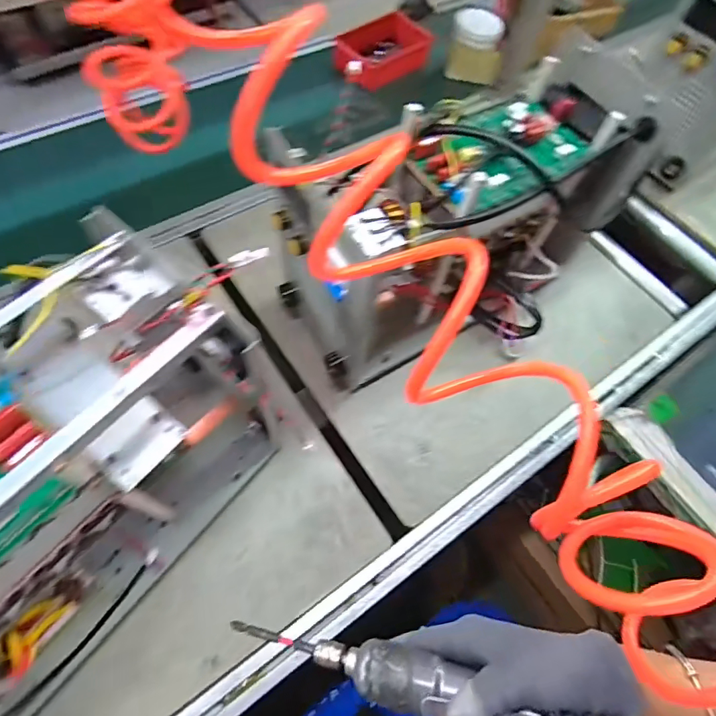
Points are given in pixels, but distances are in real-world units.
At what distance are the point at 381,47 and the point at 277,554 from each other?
1.07 metres

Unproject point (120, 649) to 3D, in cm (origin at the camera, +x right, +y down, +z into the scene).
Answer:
(-26.8, 32.9, 51.3)

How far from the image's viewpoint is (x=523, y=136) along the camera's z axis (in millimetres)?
546

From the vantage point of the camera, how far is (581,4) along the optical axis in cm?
107.6

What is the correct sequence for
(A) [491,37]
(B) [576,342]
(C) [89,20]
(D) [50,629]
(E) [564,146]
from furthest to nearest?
(A) [491,37]
(B) [576,342]
(E) [564,146]
(D) [50,629]
(C) [89,20]

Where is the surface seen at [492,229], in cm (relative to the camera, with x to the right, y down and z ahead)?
(18.8, -18.0, 63.6)

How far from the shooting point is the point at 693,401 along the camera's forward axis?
0.71 meters

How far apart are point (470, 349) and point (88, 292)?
1.751ft

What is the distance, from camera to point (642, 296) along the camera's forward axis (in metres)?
0.83

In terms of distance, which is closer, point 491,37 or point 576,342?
point 576,342

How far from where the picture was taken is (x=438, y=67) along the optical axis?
40.56 inches

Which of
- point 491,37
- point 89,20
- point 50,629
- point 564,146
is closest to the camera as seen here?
point 89,20

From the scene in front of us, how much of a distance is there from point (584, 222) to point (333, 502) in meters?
0.56

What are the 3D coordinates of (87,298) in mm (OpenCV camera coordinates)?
(-240, -53, 403)

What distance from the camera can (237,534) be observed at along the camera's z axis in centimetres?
56.9

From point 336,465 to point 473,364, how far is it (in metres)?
0.28

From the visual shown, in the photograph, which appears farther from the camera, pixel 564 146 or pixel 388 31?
pixel 388 31

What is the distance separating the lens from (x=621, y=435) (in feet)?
2.16

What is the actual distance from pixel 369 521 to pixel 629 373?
484 mm

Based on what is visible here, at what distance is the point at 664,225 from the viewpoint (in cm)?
93.2

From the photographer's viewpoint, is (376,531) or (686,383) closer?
(376,531)

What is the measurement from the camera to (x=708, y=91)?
809 millimetres

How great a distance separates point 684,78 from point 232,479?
3.358ft
